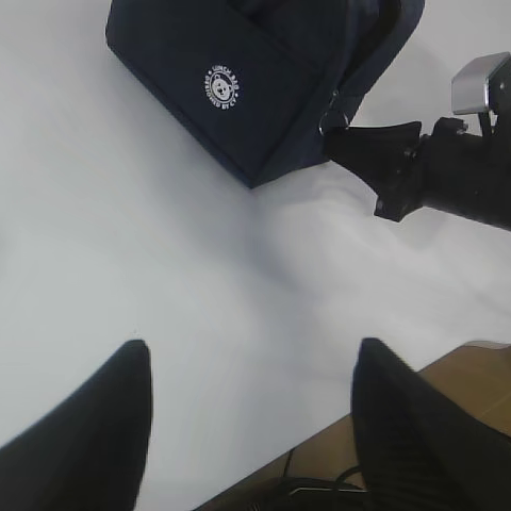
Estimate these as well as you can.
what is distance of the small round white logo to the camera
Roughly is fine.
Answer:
Estimated at 16 in.
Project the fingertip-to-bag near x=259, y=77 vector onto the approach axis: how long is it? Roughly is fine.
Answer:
Approximately 11 in.
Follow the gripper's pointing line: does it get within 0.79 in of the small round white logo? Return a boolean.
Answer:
false
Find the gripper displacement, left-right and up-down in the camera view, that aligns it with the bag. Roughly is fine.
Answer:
0 in right and 2 in up, then it's aligned.
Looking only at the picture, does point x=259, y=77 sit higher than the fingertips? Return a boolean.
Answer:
True.
